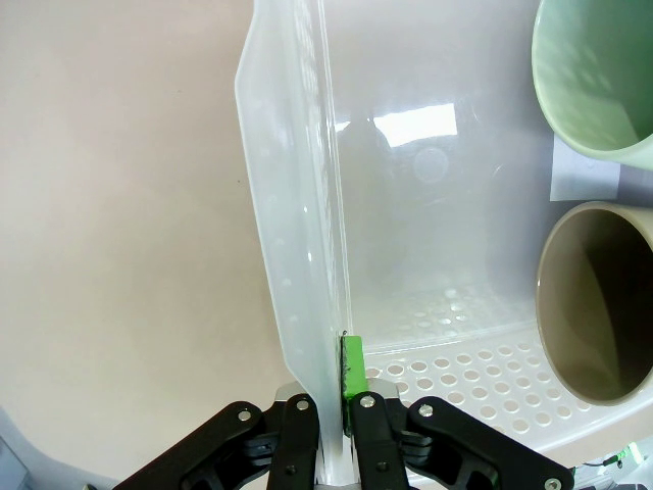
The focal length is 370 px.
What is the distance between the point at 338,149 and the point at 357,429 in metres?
0.141

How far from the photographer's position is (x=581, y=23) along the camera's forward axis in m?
0.145

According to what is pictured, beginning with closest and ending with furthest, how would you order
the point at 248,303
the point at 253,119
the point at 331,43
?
the point at 253,119 < the point at 331,43 < the point at 248,303

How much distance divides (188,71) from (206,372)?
20.2 centimetres

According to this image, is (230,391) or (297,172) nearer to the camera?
(297,172)

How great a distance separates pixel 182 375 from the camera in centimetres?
25.6

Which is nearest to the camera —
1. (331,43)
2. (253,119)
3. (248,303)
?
(253,119)

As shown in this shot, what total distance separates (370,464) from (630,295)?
0.751 ft

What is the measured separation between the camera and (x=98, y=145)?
191mm

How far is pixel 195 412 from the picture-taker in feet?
0.886

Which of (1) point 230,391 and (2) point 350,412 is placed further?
(1) point 230,391

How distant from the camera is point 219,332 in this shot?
0.797 feet

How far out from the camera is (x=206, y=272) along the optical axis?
0.740ft

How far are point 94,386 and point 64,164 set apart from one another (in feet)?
0.603

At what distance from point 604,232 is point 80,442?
0.491 meters

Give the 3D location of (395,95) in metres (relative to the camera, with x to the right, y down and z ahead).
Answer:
(0.040, -0.082, 0.178)

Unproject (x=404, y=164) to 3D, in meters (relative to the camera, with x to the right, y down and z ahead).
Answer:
(0.047, -0.048, 0.194)

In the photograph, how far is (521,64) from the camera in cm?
17.0

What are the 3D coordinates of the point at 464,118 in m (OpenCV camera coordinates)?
(0.080, -0.073, 0.183)

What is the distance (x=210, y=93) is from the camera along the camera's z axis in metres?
0.185

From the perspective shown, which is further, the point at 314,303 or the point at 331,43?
the point at 331,43

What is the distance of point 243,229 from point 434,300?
128mm

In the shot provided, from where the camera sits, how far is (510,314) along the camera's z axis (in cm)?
23.7
